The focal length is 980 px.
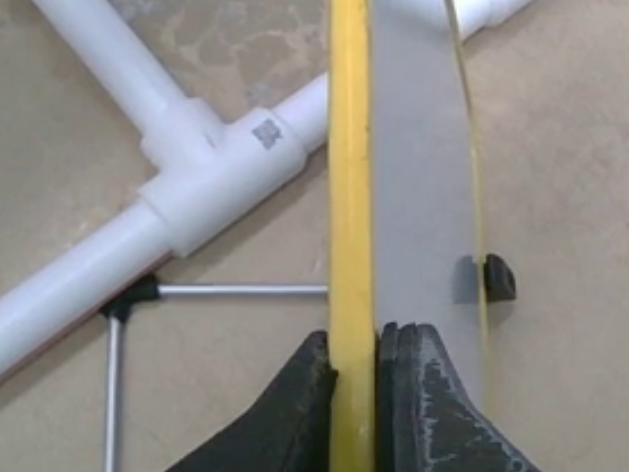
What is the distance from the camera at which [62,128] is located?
1.412 ft

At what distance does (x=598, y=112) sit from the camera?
47.3 cm

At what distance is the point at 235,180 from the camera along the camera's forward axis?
406 millimetres

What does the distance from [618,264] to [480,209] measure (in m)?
0.071

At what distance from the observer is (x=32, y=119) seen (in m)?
0.430

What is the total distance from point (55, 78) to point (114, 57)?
35mm

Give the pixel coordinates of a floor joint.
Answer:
(212, 141)

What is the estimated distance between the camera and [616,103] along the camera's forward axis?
0.476 metres

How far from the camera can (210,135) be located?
408 mm

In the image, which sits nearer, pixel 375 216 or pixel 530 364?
pixel 375 216

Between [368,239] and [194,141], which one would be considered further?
[194,141]

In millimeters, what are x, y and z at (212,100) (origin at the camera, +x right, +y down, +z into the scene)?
(-45, -61, 445)

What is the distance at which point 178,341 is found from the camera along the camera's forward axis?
1.342ft

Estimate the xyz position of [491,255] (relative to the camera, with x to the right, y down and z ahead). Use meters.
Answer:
(0.079, 0.008, 0.429)

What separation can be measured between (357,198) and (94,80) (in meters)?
0.329

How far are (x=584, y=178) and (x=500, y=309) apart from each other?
0.271ft

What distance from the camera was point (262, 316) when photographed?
0.416 metres

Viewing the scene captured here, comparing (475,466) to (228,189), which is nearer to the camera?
(475,466)
